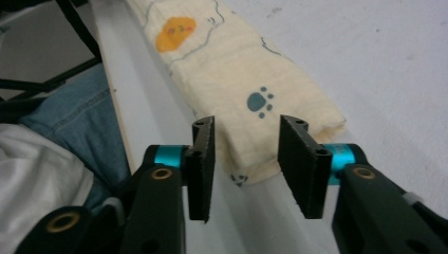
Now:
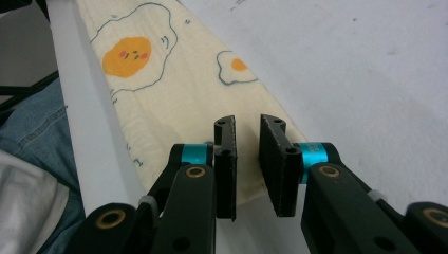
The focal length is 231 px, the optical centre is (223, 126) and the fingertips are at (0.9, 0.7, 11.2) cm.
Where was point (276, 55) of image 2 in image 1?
[309, 55]
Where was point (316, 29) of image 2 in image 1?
[344, 36]
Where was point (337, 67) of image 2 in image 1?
[363, 67]
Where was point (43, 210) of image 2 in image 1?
[73, 189]
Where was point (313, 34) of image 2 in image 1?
[341, 40]
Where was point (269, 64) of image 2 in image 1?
[303, 62]
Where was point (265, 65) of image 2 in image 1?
[299, 63]
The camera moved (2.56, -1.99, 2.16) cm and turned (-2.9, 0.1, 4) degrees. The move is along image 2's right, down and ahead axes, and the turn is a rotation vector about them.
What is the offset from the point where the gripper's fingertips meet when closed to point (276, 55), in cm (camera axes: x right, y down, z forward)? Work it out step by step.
Same point in image 1: (309, 55)
Lens distortion: small
Corrected for the turn = (309, 55) rotated by (2.9, -0.1, -4) degrees = (304, 36)
Parallax in x = 304 - 276 = 28 px
Pixels from centre = 304 - 223 = 81 px
Depth = (focal length * move right - pixels from centre * move ahead) / parallax = (231 * 2.56 - 81 * 2.16) / 28 = (591.36 - 174.96) / 28 = 416.4 / 28 = 14.9 cm
Right of the camera = (x - centre x) * depth / focal length = (276 - 223) * 14.9 / 231 = 3.4 cm
Down from the camera = (y - centre y) * depth / focal length = (55 - 126) * 14.9 / 231 = -4.6 cm
From the fingertips = (right, down, depth) - fingertips = (3.4, -4.6, 14.9) - (0.9, 0.7, 11.2) = (2.5, -5.3, 3.7) cm
If I closed now, would that point be between the fingertips? no
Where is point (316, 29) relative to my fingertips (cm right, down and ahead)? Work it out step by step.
Same point in image 1: (344, 36)
Lens distortion: small
Corrected for the turn = (344, 36) rotated by (2.9, -0.1, -4) degrees = (339, 14)
Parallax in x = 339 - 316 = 23 px
Pixels from centre = 339 - 223 = 116 px
Depth = (focal length * move right - pixels from centre * move ahead) / parallax = (231 * 2.56 - 116 * 2.16) / 23 = (591.36 - 250.56) / 23 = 340.8 / 23 = 14.8 cm
Right of the camera = (x - centre x) * depth / focal length = (316 - 223) * 14.8 / 231 = 6.0 cm
Down from the camera = (y - centre y) * depth / focal length = (29 - 126) * 14.8 / 231 = -6.2 cm
From the fingertips = (right, down, depth) - fingertips = (6.0, -6.2, 14.8) - (0.9, 0.7, 11.2) = (5.1, -6.9, 3.6) cm
If I closed now, would that point be between the fingertips? no
